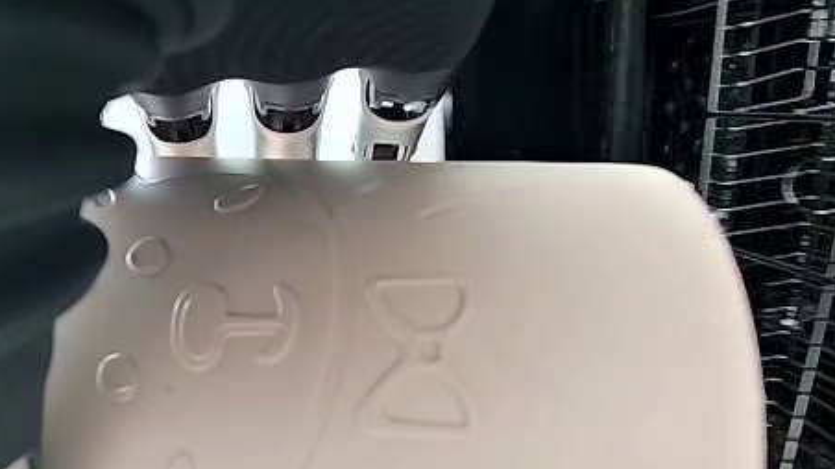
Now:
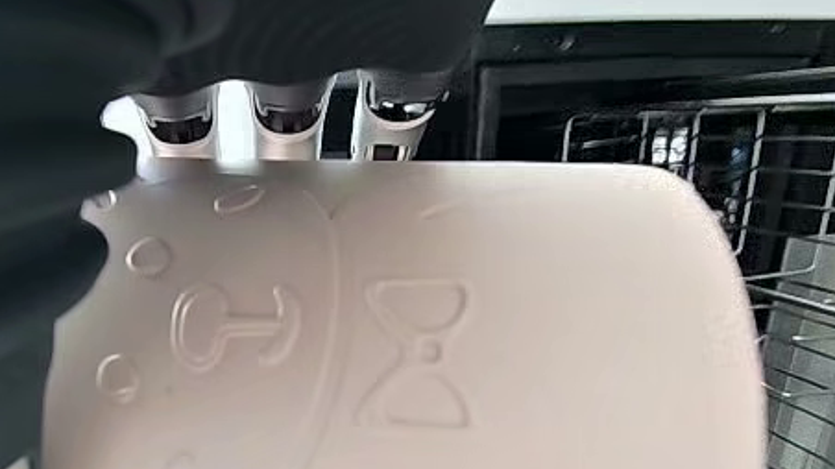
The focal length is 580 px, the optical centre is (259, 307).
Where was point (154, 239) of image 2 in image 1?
moved
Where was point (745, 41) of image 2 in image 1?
out of view
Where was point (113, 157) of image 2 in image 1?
on the gripper
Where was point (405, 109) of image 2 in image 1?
on the gripper
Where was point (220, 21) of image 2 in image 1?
on the gripper
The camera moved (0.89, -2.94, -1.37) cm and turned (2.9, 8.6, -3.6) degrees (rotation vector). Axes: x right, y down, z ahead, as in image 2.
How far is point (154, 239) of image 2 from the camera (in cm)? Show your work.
In image 1: it moved, so can't triangulate
Depth ≈ 9.3 cm
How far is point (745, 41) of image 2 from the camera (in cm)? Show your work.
In image 1: out of view, so can't triangulate
Depth ≈ 33.9 cm
